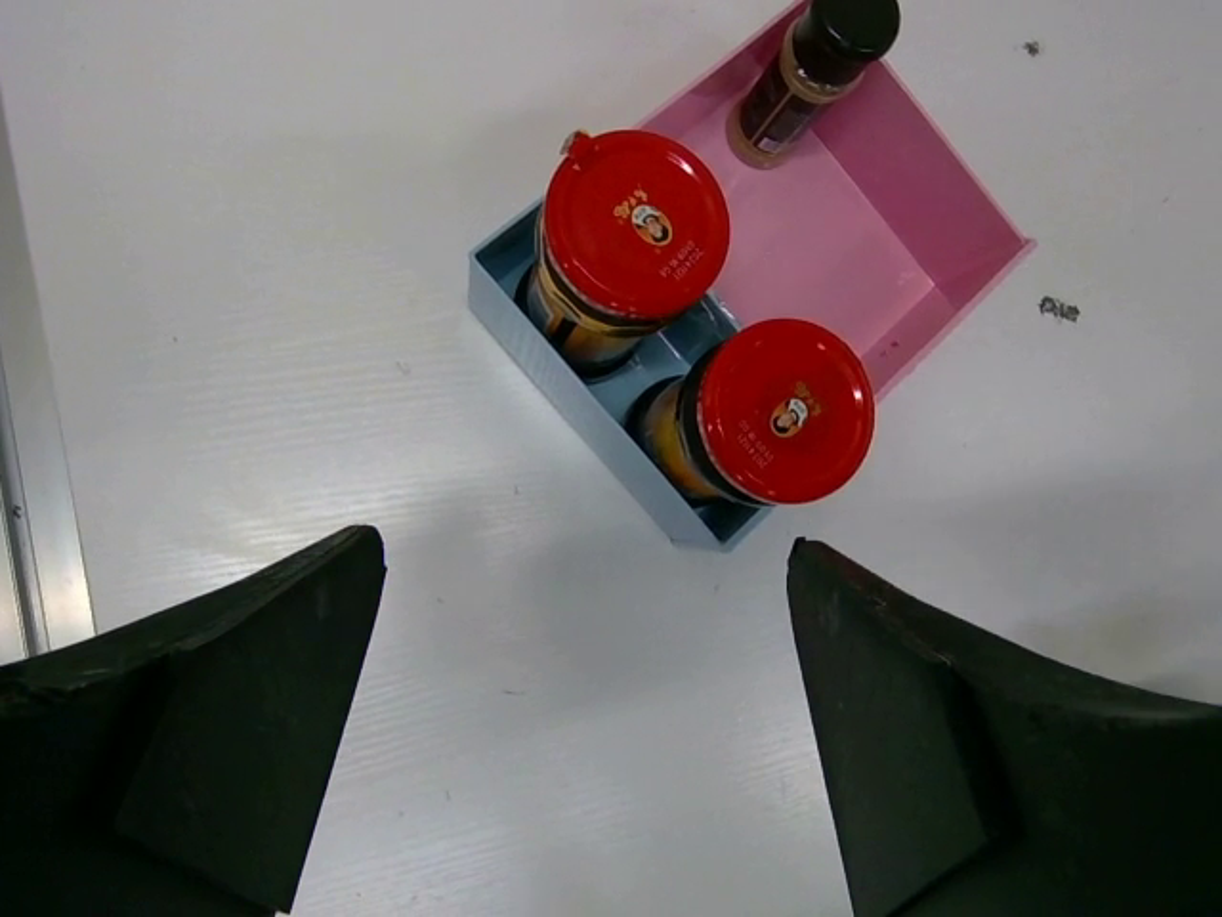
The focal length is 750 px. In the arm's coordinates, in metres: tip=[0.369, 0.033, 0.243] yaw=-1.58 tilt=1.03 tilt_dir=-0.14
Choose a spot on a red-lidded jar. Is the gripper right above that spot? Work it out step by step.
Red-lidded jar: pixel (634, 220)
Where the gripper would land: (506, 559)
Gap right in the image ≈ 0.031 m
Gap up in the image ≈ 0.112 m
Image right, in the arm's axes = (cos(yaw), sin(yaw)) = (cos(-1.58), sin(-1.58)) = (-0.009, -1.000)
Image up, in the arm's axes = (-sin(yaw), cos(yaw)) = (1.000, -0.009)
Move = gap right × image right + gap up × image up = 0.031 × (-0.009, -1.000) + 0.112 × (1.000, -0.009) = (0.112, -0.032) m
Goal = tip + move = (0.369, 0.033) + (0.112, -0.032) = (0.481, 0.001) m
Length of the move = √(0.112² + (-0.032)²) = 0.116 m
Lined up (within 0.02 m)? 0.116 ≥ 0.02, so no
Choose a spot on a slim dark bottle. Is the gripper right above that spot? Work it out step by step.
Slim dark bottle: pixel (837, 37)
Where the gripper would land: (506, 559)
Gap right in the image ≈ 0.124 m
Gap up in the image ≈ 0.217 m
Image right, in the arm's axes = (cos(yaw), sin(yaw)) = (cos(-1.58), sin(-1.58)) = (-0.009, -1.000)
Image up, in the arm's axes = (-sin(yaw), cos(yaw)) = (1.000, -0.009)
Move = gap right × image right + gap up × image up = 0.124 × (-0.009, -1.000) + 0.217 × (1.000, -0.009) = (0.216, -0.126) m
Goal = tip + move = (0.369, 0.033) + (0.216, -0.126) = (0.585, -0.093) m
Length of the move = √(0.216² + (-0.126)²) = 0.250 m
Lined up (within 0.02 m)? 0.250 ≥ 0.02, so no
